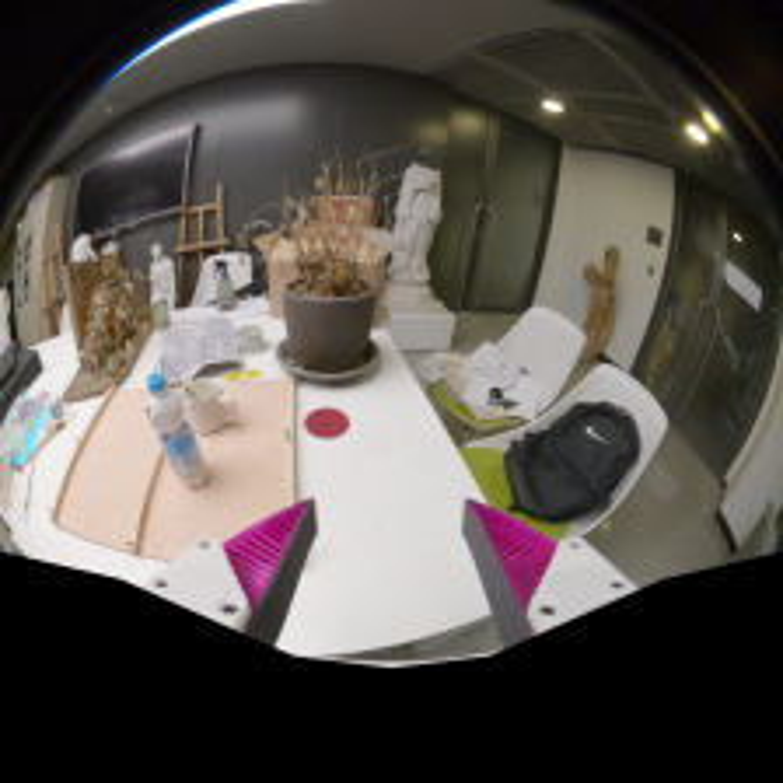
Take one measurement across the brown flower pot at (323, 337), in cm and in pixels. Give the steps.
Real size ≈ 19.0 cm
Opposite edges: (286, 327), (367, 331)
Size in pixels = sqrt((367 - 286)^2 + (331 - 327)^2) = 81 px
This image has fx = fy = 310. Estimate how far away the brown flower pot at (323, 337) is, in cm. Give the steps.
Depth = focal length * real size / size in pixels = 310 * 19.0 / 81 = 72.7 cm
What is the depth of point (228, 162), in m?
1.724
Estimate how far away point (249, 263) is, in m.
1.733
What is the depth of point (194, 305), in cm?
174.6
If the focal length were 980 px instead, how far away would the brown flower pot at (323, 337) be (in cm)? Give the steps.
Depth = focal length * real size / size in pixels = 980 * 19.0 / 81 = 229.9 cm
